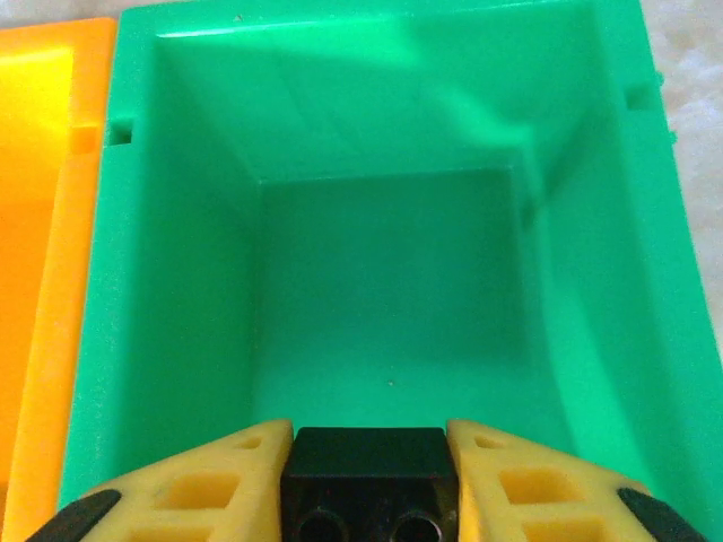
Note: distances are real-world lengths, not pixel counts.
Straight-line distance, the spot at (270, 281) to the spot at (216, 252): 3.3 cm.
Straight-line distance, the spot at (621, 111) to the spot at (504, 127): 5.9 cm.
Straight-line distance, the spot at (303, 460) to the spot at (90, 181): 7.7 cm.
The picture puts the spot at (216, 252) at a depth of 13.6 cm.
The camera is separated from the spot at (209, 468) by 7.0 cm.
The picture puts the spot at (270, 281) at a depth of 16.6 cm.
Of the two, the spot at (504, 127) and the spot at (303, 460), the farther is the spot at (504, 127).
